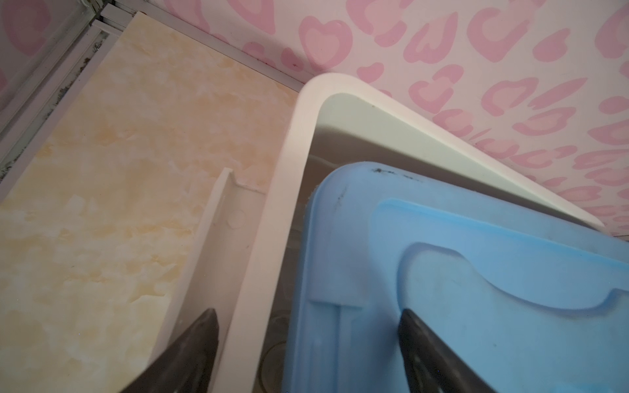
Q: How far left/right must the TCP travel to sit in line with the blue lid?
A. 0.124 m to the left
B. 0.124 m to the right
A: B. 0.124 m to the right
